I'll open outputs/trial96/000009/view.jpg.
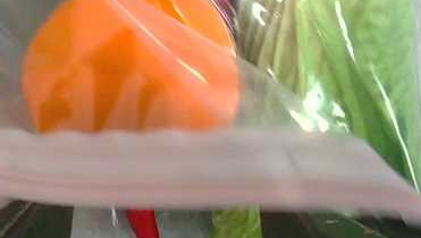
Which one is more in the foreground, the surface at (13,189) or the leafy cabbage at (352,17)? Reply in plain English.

The surface at (13,189), by the look of it.

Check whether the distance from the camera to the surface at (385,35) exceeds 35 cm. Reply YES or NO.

NO

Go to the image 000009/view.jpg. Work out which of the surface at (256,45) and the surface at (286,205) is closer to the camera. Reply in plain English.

The surface at (286,205) is the nearer one.

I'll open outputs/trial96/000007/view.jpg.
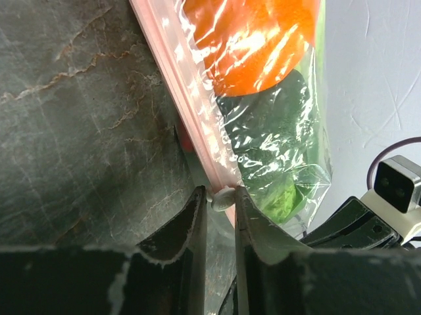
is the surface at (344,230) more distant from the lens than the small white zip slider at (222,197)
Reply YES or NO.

YES

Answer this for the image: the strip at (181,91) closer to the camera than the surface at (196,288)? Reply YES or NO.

NO

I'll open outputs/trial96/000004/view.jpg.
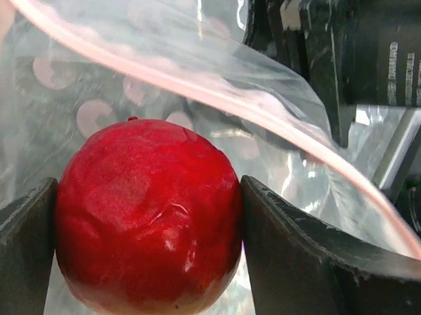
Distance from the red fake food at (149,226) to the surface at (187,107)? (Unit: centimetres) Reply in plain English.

roughly 16.4 cm

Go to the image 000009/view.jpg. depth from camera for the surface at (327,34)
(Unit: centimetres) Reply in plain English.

It's roughly 20.5 cm from the lens.

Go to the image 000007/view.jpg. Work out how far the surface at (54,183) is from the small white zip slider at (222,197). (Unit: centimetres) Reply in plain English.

Best guess: 7.0 cm.

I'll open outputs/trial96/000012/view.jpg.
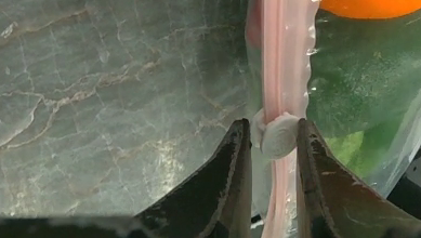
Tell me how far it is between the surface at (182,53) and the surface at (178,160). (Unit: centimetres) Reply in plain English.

Approximately 6.9 cm.

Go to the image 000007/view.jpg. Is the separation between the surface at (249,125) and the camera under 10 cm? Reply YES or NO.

NO

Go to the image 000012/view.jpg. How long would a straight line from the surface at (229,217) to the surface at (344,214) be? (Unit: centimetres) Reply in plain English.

~1.9 cm

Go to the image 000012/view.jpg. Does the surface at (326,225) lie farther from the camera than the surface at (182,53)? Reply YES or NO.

NO

